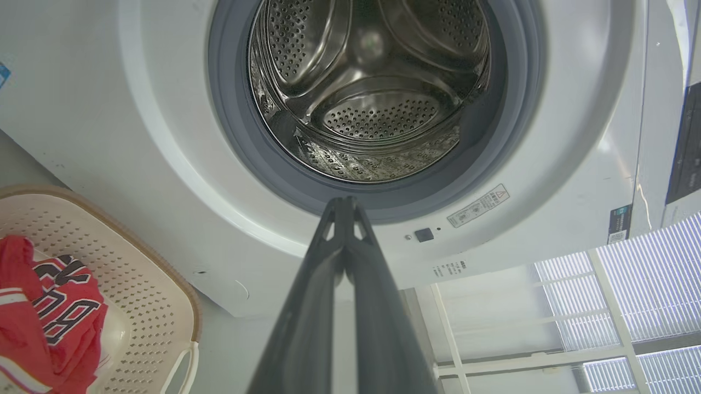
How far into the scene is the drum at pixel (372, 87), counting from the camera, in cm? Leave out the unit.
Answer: 66.5
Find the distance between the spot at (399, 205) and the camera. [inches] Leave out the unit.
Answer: 14.7
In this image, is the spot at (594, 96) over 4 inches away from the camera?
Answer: yes
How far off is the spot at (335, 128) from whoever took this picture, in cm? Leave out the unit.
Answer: 74.4
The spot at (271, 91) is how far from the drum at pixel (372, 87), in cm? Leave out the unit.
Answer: 25.2
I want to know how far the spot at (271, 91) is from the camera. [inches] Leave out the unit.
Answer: 26.7
